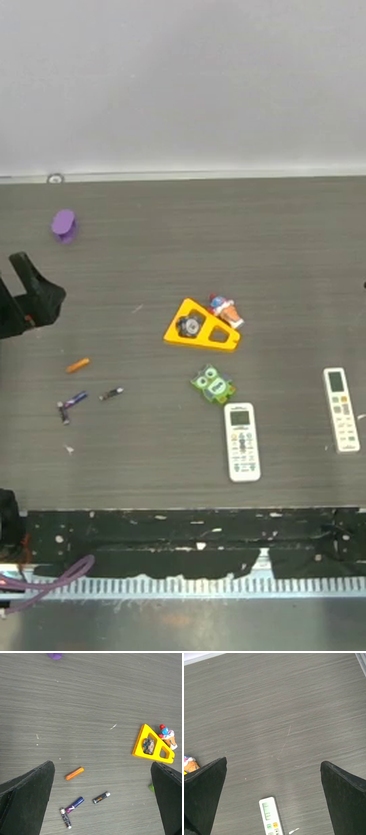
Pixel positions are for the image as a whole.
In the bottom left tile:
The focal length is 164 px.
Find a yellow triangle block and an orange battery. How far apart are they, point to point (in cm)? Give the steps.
Yellow triangle block: at (152, 745), depth ~ 44.7 cm
Orange battery: at (73, 773), depth ~ 35.7 cm
Difference across the image ~ 20.4 cm
Depth difference = 44.7 - 35.7 = 9.0 cm
Straight-line distance = sqrt(difference across the image**2 + depth difference**2) = sqrt(20.4**2 + 9.0**2) = 22.3 cm
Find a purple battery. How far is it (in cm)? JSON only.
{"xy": [74, 804], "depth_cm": 34.5}
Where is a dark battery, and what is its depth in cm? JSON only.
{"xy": [101, 797], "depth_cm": 37.2}
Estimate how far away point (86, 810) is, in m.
0.360
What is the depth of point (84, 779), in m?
0.373
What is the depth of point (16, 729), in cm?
33.7
